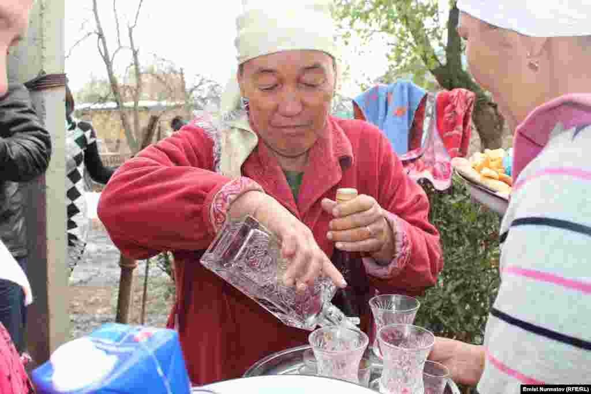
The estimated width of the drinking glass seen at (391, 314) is 2.4 in.
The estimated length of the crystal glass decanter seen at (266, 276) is 9.0 in.
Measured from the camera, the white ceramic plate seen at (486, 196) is 50.0 in away.
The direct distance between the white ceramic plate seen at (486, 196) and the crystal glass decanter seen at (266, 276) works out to 19.3 in.
